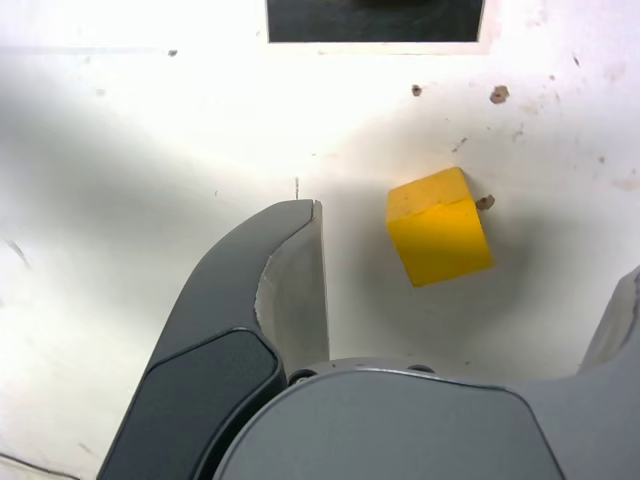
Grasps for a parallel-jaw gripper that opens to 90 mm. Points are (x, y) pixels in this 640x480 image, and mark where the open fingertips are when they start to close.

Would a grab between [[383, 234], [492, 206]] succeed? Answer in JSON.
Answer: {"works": true}

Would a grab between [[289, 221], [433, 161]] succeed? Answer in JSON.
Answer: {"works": false, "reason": "slips"}

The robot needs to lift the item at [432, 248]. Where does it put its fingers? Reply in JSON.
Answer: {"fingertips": [[379, 237], [496, 199]]}

